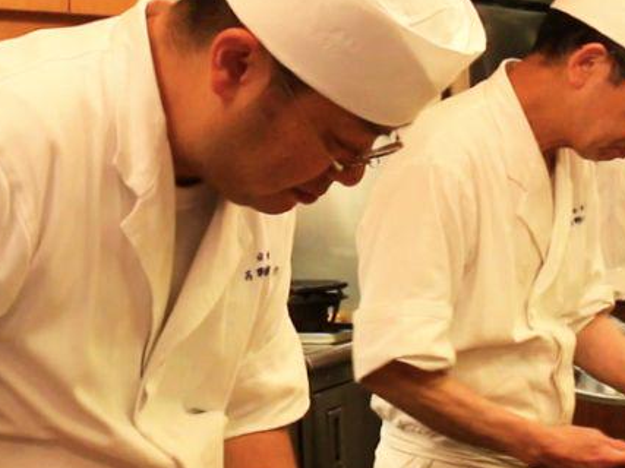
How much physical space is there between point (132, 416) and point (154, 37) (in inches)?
16.6

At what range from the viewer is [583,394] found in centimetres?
276

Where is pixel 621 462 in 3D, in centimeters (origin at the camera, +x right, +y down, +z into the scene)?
(49, 37, 199)

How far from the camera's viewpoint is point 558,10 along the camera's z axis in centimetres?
238

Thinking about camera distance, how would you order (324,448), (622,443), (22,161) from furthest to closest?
(324,448), (622,443), (22,161)

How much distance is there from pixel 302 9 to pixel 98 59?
0.77 feet

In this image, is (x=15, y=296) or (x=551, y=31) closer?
(x=15, y=296)

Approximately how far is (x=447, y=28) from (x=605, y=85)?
1.02m

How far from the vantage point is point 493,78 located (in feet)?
7.72

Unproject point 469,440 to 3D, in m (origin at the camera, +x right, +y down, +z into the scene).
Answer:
(0.27, 0.35, 2.13)

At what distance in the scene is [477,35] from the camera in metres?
1.37

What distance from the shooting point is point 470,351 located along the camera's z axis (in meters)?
2.21

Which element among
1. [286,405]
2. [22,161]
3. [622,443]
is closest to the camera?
[22,161]

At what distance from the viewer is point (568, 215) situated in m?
2.38

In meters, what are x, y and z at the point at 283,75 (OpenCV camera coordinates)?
(-0.03, -0.16, 1.25)

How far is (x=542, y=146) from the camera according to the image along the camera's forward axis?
232 cm

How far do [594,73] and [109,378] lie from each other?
1.22 m

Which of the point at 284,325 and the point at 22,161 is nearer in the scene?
the point at 22,161

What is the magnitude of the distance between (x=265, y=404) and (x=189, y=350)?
0.69 feet

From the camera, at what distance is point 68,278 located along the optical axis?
1315 mm

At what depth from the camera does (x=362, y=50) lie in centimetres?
128

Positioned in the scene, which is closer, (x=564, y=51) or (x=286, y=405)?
(x=286, y=405)

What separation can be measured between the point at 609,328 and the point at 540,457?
0.56 meters
